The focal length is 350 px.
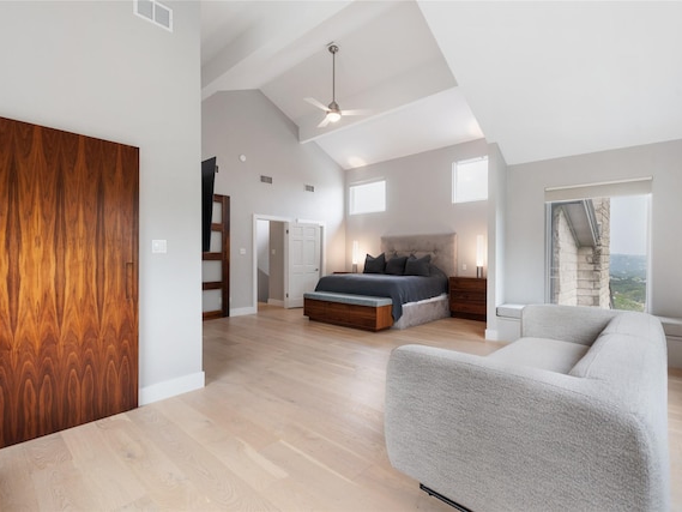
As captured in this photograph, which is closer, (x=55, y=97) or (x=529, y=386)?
(x=529, y=386)

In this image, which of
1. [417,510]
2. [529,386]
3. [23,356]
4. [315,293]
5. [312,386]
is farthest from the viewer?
[315,293]

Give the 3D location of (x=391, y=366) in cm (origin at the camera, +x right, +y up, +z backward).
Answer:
(20, -45, -141)

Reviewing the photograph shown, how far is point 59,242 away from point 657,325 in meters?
3.49

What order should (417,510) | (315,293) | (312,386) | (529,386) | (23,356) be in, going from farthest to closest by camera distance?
1. (315,293)
2. (312,386)
3. (23,356)
4. (417,510)
5. (529,386)

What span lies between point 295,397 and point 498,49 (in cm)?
357

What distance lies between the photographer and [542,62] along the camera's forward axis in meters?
3.23

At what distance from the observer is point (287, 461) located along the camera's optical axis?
1.83m

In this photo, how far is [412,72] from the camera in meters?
5.42

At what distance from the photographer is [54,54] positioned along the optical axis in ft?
7.15

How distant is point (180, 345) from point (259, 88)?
569 centimetres

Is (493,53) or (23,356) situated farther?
(493,53)

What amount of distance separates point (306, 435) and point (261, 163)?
5.74 meters

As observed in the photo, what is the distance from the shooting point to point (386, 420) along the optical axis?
55.6 inches

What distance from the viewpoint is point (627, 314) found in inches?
81.9

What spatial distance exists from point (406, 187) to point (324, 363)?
4922 millimetres

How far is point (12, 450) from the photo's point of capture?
1951 millimetres

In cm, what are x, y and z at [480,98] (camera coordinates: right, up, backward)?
(154, 174, -384)

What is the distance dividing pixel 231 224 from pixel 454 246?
165 inches

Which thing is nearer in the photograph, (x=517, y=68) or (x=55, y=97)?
(x=55, y=97)

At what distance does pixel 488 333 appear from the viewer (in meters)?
4.50

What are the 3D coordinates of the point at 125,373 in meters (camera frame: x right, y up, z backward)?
(-1.51, -0.82, -2.42)

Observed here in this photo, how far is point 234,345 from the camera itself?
420 centimetres
